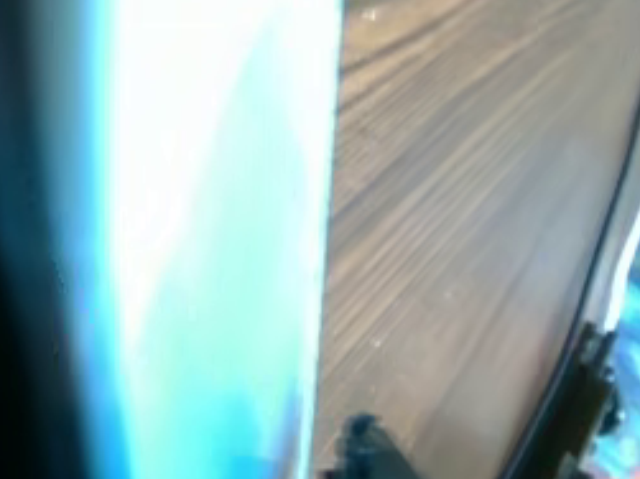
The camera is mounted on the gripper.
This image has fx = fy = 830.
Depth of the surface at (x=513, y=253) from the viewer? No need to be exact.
approximately 27 centimeters
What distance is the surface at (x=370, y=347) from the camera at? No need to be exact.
approximately 17 centimeters
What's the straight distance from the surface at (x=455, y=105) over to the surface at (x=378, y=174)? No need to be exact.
approximately 3 centimeters
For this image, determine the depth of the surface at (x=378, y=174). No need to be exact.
approximately 14 centimeters
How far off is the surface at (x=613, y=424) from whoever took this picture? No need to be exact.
approximately 57 centimeters
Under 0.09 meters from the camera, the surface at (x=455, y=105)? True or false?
false
